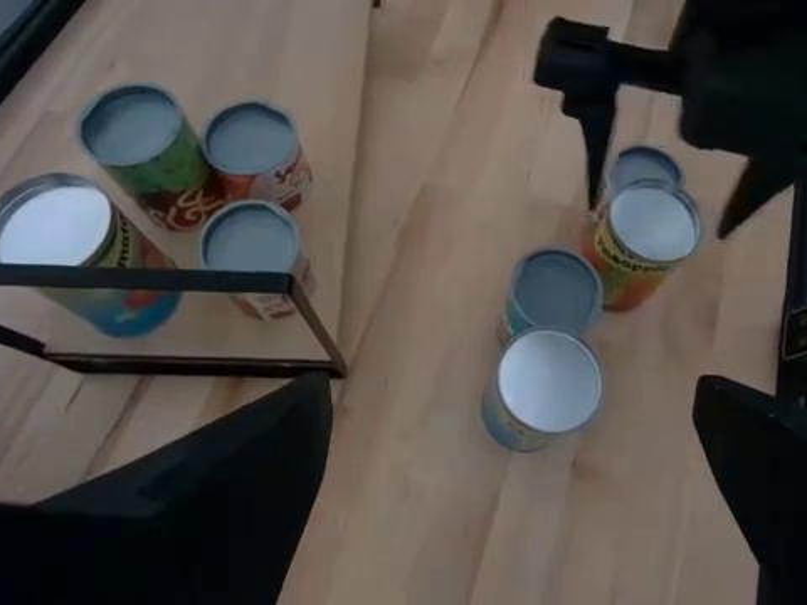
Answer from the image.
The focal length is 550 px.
**If the robot picked up the silver-topped can at (253, 143), would it need to carry it left or right to reach the white-topped can at (543, 395)?**
right

**With the silver-topped can at (253, 143) as the fixed target, is the white-topped can at (543, 395) moved down or up in the image?**
up

